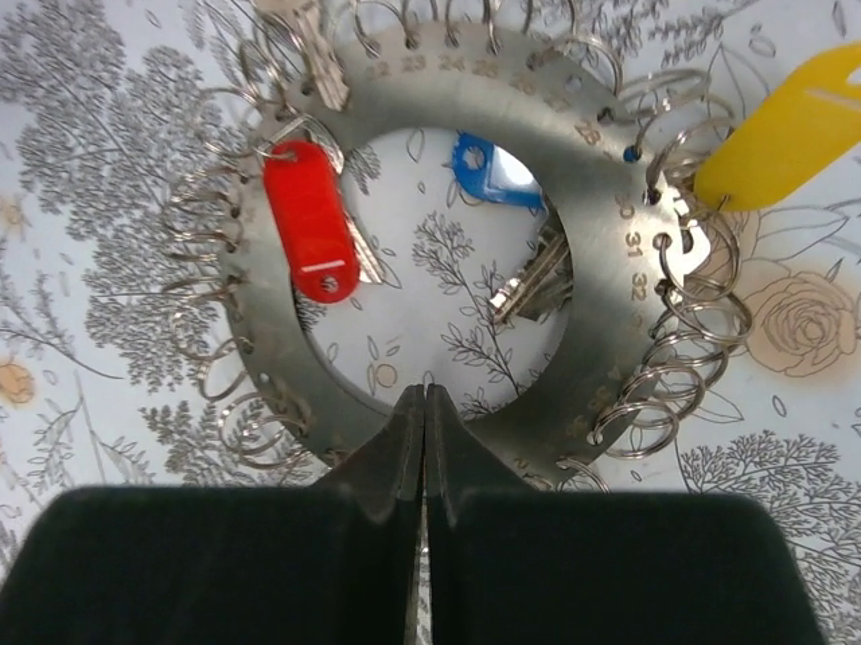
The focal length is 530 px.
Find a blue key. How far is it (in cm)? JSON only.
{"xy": [489, 174], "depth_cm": 14.7}
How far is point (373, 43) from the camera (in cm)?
14.5
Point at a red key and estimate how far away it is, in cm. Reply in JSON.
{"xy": [300, 184], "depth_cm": 15.3}
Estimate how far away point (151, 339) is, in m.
0.190
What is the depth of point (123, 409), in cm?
19.9
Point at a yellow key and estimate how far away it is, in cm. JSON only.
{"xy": [805, 126], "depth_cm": 10.6}
